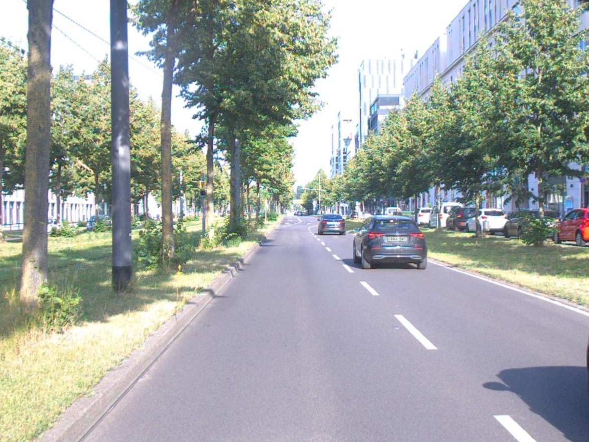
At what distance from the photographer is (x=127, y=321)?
33.1ft

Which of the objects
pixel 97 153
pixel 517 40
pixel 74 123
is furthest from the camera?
pixel 97 153

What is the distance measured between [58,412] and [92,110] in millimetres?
43634

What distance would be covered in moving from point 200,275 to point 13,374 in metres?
9.81

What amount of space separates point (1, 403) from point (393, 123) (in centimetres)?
5377

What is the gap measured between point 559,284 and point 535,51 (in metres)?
14.7

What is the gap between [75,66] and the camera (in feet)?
159

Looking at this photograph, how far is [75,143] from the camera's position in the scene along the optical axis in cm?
4782

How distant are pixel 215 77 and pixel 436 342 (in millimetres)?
18494

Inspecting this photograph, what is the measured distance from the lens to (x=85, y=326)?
960 cm

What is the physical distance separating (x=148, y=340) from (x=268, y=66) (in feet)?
62.6

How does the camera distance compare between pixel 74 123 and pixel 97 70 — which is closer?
pixel 74 123

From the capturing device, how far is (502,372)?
7787 mm

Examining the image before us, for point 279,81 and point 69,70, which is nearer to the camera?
point 279,81

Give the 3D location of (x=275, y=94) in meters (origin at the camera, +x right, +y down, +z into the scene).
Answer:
(-0.62, -3.88, 26.03)

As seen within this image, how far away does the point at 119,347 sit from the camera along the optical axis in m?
8.06

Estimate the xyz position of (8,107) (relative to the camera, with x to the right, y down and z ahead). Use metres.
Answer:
(-13.19, -5.00, 37.43)

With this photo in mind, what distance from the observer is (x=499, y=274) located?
1862 centimetres

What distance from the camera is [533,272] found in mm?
18666

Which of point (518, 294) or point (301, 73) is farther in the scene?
point (301, 73)

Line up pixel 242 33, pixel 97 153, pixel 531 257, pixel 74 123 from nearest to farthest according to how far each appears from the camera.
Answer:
pixel 531 257 → pixel 242 33 → pixel 74 123 → pixel 97 153

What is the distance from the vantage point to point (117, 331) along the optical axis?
30.1ft

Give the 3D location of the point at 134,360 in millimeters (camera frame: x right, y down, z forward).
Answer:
(-1492, 1237, 7556)
